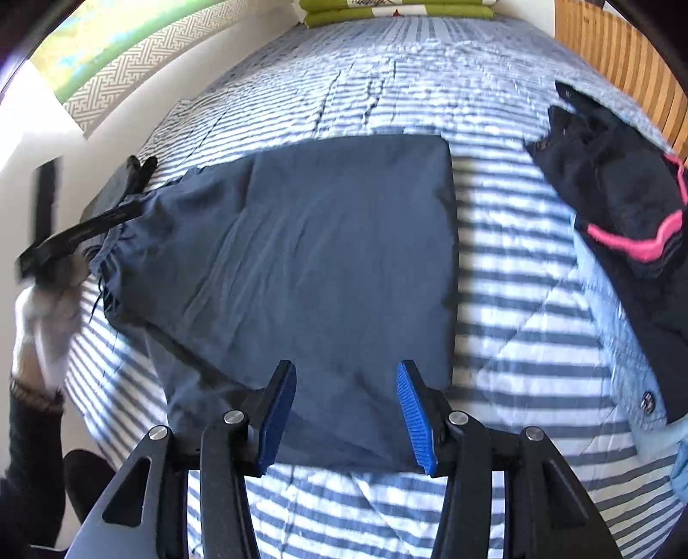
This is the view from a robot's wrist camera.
**Checking: how far is the spot at (222, 218) from my camera right now in inches?**
9.5 inches

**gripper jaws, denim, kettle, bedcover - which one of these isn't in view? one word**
Kettle

**How far from the camera would you say the striped bed near (516, 343) is in inches?**
5.6 inches

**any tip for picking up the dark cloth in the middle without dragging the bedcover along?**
Pinch just an edge of the dark cloth and lift straight up before moving sideways.

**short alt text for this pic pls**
Dark garment laid on a striped bed

